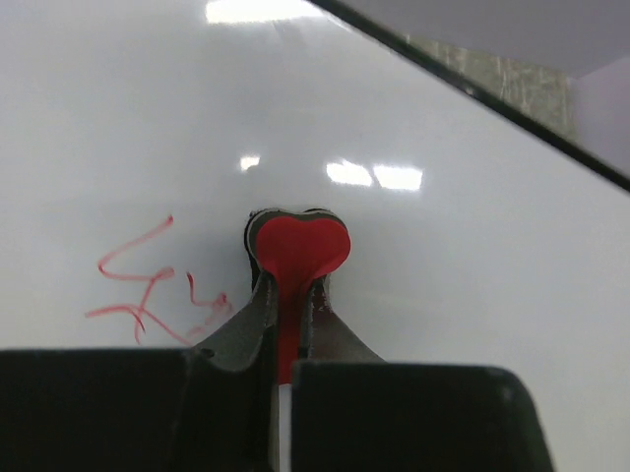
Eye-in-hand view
(1) Which sits in front relative to the camera, the spot at (611, 336) or the spot at (336, 237)? Return JSON.
Solution: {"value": "spot at (336, 237)"}
(2) How far is the spot at (148, 291) from me, looking through this camera? In centimeters, please. Return JSON.
Solution: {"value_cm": 14.9}
(3) From the camera, how far is the spot at (328, 400)? In centimeters, please. Return JSON.
Solution: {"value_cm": 3.3}
(4) How far away from the viewer does the spot at (484, 298) sit? In centimeters, please. Return JSON.
Solution: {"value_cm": 18.3}
(5) How far does the spot at (117, 305) lie from the point of view of this shot? In centimeters, please. Return JSON.
Solution: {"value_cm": 14.6}
(6) What's the z-distance of the spot at (512, 144) from the camera? In centimeters, please. Return JSON.
Solution: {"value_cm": 16.7}
(7) What's the straight distance from the spot at (336, 237) over to the spot at (611, 336)? In centimeters, please. Return JSON.
Solution: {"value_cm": 16.5}
